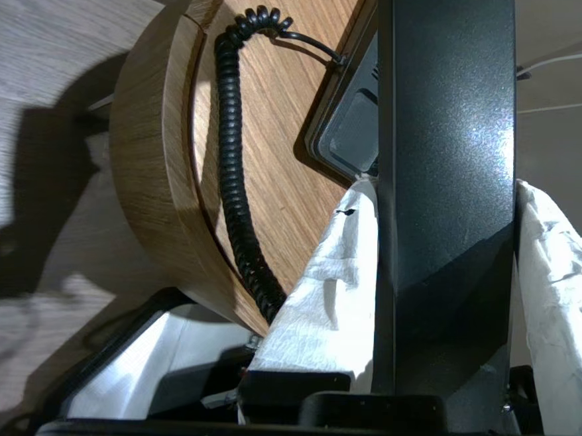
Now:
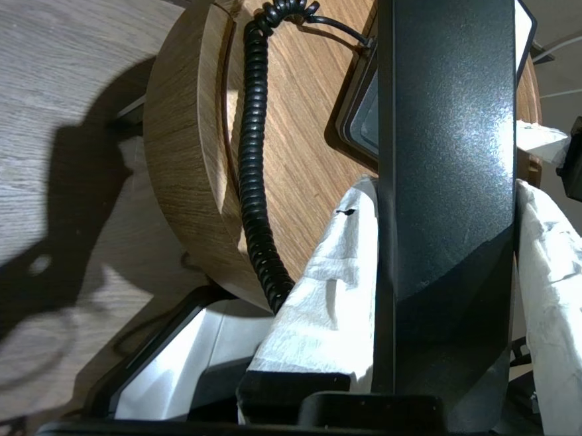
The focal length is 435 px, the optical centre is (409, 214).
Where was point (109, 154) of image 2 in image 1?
[75, 148]
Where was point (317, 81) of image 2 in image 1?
[288, 95]
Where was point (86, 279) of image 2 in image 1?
[44, 276]
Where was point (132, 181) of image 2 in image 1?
[98, 178]
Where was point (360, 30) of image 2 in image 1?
[334, 46]
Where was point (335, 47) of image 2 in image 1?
[307, 62]
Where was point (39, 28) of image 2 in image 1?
[4, 15]
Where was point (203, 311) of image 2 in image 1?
[166, 314]
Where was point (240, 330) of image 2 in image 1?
[203, 335]
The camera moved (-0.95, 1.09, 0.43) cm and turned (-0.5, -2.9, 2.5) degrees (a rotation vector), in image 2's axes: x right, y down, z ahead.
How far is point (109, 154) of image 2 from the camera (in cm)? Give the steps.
Match in image 1: (75, 148)
Lens distortion: too large to triangulate
Depth ≈ 70.2 cm
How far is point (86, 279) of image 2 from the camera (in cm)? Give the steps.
Match in image 1: (44, 276)
Lens distortion: too large to triangulate
Depth ≈ 68.9 cm
